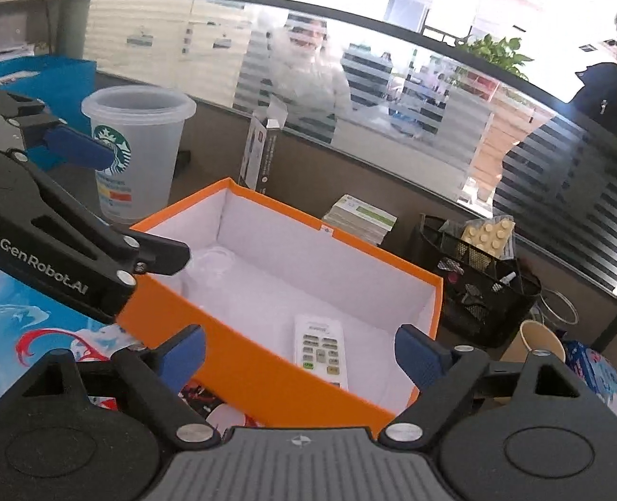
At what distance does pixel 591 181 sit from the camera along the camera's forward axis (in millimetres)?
399

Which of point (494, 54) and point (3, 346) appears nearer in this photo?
point (3, 346)

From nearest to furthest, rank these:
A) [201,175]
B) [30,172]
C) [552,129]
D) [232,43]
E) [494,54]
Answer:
[30,172] < [552,129] < [232,43] < [201,175] < [494,54]

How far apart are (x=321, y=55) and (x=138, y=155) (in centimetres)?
31.5

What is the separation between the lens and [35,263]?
0.282 ft

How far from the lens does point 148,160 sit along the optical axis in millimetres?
423

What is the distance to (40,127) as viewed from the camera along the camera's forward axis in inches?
5.83

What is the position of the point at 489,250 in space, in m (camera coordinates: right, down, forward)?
(0.273, 0.001, 0.488)

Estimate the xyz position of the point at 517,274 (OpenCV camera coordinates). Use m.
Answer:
(0.304, 0.035, 0.452)

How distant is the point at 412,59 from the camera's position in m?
0.446

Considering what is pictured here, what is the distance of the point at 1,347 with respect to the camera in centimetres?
25.0

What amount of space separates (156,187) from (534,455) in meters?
0.507

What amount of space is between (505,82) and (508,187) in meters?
0.156

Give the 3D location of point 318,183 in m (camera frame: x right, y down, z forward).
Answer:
(0.018, -0.111, 0.587)

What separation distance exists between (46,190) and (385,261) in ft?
1.119

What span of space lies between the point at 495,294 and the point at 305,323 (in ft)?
0.851

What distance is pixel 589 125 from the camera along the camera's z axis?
0.362m

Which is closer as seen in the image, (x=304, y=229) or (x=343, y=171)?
(x=304, y=229)

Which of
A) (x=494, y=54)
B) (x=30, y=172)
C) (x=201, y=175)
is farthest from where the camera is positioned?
(x=494, y=54)

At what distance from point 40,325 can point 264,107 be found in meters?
0.458

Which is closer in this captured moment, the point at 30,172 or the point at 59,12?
the point at 30,172

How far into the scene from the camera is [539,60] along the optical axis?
3.510 m

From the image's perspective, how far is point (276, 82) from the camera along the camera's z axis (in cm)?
54.8
